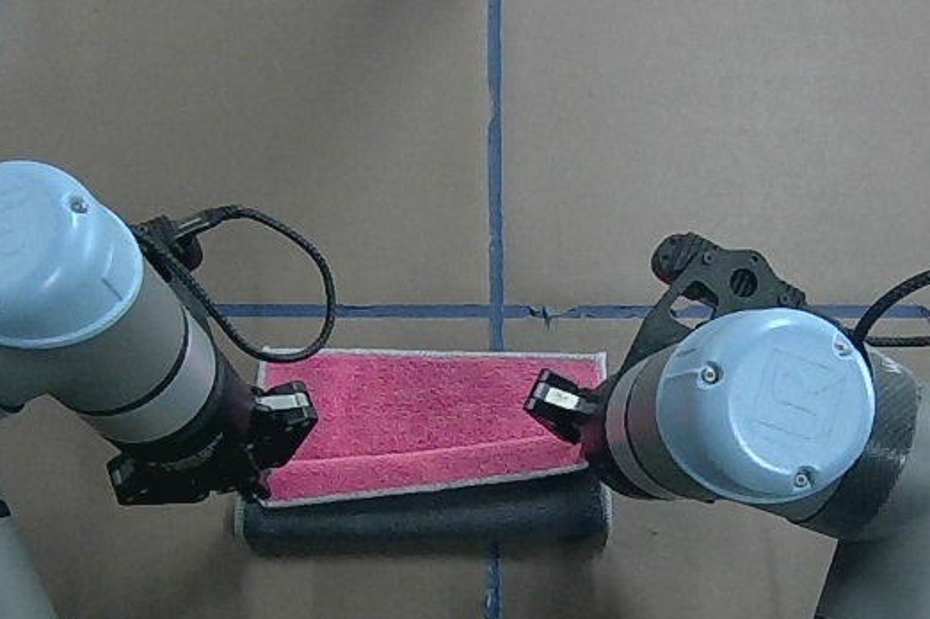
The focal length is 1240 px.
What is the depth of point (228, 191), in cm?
93.5
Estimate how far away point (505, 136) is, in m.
0.947
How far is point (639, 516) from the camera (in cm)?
84.5
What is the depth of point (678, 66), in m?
0.975
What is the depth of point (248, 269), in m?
0.904
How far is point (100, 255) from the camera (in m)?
0.504
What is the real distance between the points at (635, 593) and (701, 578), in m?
0.045
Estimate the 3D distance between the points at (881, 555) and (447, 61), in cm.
61.2
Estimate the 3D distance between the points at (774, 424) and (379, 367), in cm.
45.2
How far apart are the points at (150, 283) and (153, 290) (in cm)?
0.4
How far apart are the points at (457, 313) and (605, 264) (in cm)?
11.4
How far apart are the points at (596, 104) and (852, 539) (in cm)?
53.9
